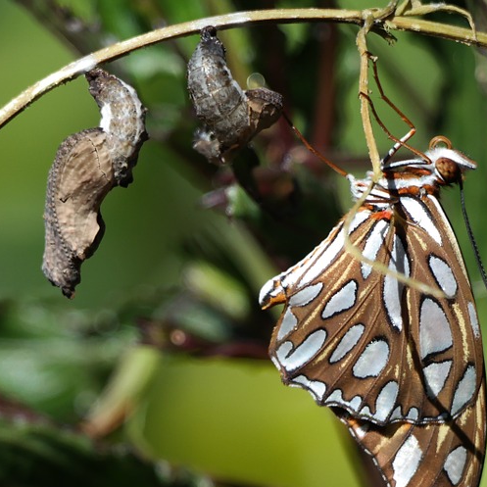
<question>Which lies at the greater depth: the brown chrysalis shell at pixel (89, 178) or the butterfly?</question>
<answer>the butterfly</answer>
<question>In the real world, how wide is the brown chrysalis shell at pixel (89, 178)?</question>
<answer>0.7 centimeters</answer>
